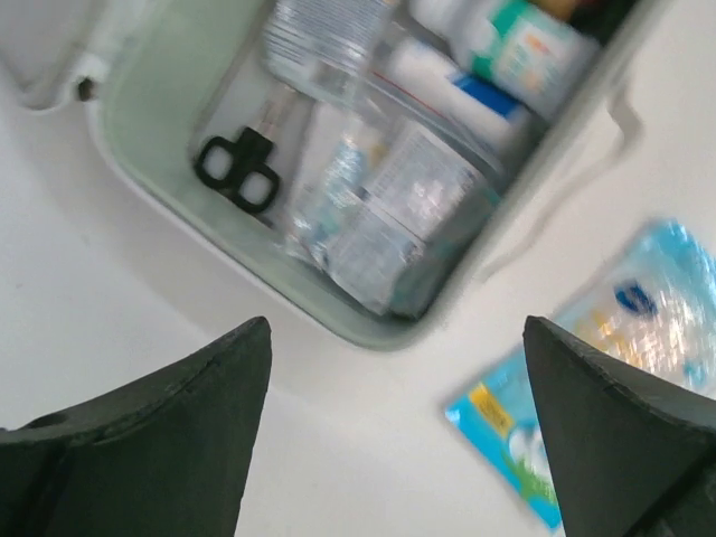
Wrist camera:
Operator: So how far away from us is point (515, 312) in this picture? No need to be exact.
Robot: Maybe 288 mm.
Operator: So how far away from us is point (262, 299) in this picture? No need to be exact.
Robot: Maybe 339 mm.
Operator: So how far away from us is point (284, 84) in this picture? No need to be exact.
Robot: Maybe 319 mm.
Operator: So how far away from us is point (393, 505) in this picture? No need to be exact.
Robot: Maybe 315 mm.
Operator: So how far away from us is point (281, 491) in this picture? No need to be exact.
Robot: Maybe 338 mm.
